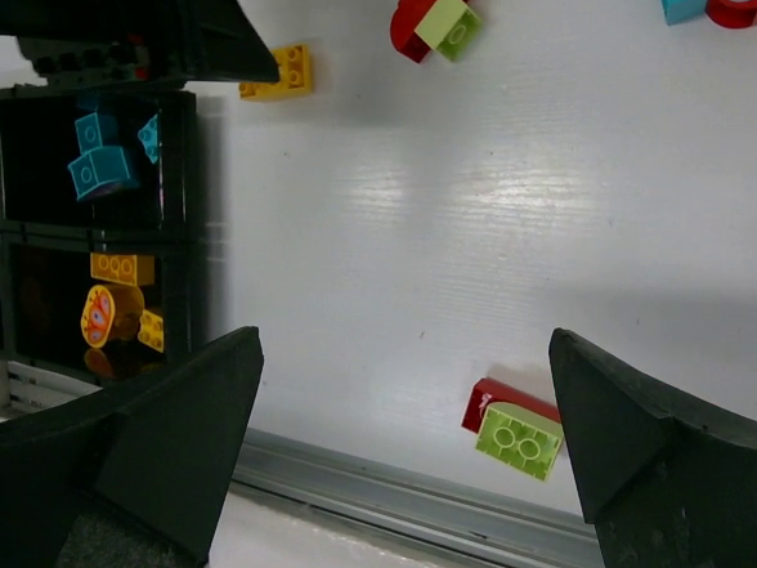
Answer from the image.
<question>In a mirror-image copy of the picture, is the lime-on-red lego @ x=416, y=3 farther right than the cyan lego @ x=101, y=170?</question>
<answer>no</answer>
<question>If someone looked at this image through the back of the sheet, on which side of the cyan lego @ x=101, y=170 would they see the red lego @ x=487, y=392, right or left?</question>
<answer>left</answer>
